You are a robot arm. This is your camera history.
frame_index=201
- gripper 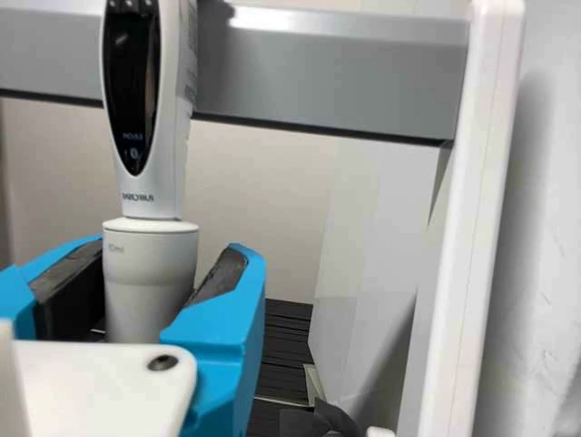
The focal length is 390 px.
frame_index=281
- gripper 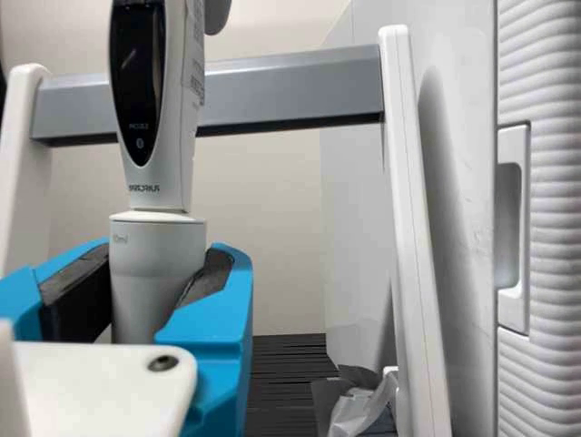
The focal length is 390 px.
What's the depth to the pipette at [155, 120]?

11.2 cm.

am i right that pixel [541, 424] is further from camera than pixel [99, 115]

No.

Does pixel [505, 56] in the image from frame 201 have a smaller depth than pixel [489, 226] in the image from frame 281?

Yes.

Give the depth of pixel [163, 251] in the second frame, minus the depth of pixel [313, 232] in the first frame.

-76.8 cm.

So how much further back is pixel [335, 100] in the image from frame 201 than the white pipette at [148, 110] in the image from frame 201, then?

5.7 cm.

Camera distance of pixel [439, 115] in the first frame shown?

16.3 cm.

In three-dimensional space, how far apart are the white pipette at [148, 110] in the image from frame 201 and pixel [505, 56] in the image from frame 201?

13.5 cm.

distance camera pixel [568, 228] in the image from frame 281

19.2 cm.

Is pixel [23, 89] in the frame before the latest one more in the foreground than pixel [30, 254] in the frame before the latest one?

Yes.

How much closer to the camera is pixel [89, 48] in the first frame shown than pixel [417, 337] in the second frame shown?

4.2 cm.

